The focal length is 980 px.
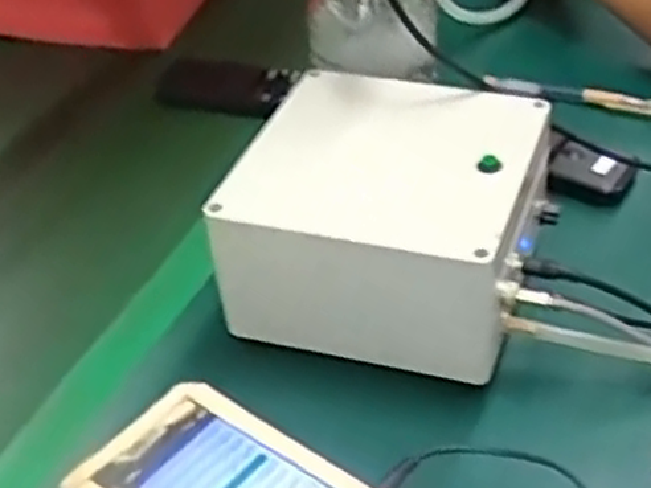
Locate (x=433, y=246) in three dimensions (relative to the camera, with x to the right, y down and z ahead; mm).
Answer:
(55, 1, 495)

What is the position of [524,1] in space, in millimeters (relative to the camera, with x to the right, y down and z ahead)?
(185, -225, 908)

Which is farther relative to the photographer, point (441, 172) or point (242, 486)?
point (441, 172)

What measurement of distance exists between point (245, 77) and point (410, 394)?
1.290ft

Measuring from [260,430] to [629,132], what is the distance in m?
0.422

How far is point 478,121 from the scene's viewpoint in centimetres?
57.2

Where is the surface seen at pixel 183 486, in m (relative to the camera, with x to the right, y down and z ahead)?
(-0.068, 0.116, 0.477)

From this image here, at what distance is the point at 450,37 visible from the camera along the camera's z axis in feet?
2.688

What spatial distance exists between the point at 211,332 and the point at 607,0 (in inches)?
18.26

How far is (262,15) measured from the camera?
78.9cm

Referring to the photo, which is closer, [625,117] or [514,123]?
[514,123]

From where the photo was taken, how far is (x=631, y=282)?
709 mm

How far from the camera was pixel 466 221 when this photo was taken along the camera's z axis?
20.03 inches

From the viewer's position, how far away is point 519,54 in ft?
2.696

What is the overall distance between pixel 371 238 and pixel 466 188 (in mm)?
66

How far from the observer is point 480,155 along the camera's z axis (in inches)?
21.43

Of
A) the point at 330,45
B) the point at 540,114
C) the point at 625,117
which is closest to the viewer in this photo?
the point at 540,114

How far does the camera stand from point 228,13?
2.641 feet

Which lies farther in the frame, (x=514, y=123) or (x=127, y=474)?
(x=514, y=123)

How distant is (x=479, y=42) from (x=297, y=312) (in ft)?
1.233

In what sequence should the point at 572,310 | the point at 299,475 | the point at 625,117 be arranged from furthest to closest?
the point at 625,117 > the point at 572,310 > the point at 299,475

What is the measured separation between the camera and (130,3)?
2.870ft

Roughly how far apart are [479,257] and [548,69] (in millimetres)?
371
